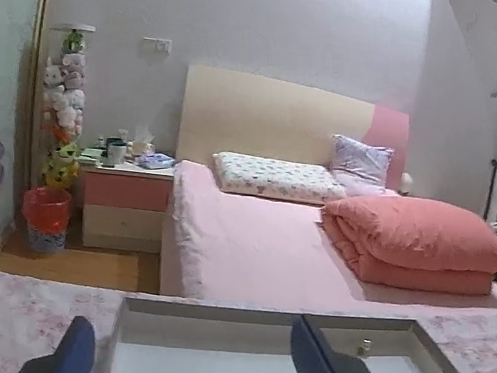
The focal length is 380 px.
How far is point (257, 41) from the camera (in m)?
2.007
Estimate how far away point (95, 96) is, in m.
2.060
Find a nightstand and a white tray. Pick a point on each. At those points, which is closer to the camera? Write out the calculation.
Nightstand: pixel (128, 198), depth ≈ 193.2 cm
White tray: pixel (165, 346), depth ≈ 34.0 cm
Compare the depths: 34.0 < 193.2
Answer: white tray
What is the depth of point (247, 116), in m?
2.104
